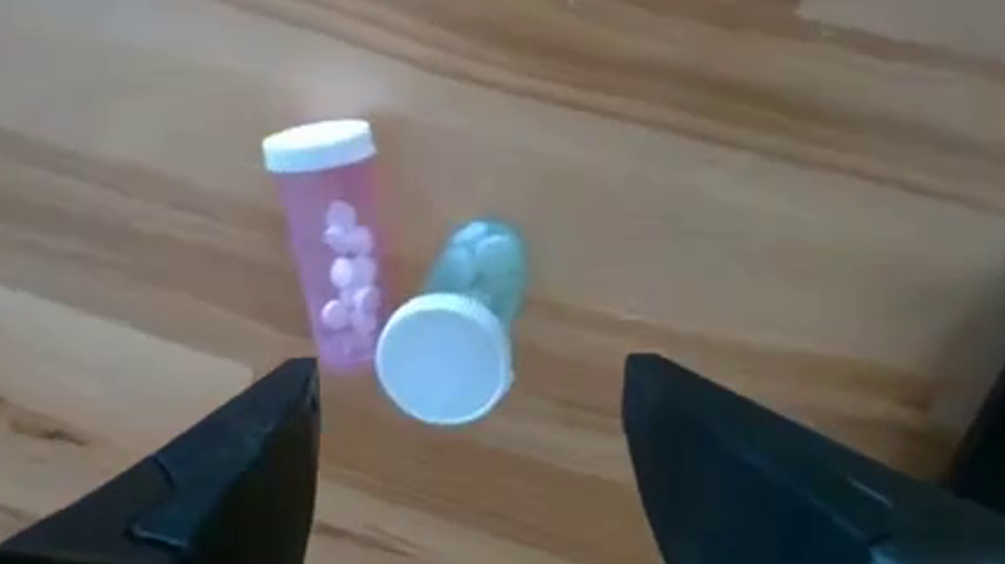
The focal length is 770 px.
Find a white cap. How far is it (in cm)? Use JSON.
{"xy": [446, 344], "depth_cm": 14.8}
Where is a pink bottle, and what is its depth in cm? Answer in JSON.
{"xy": [318, 155], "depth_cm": 19.9}
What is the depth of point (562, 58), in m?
0.19
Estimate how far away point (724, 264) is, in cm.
19.5
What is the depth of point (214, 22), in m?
0.20
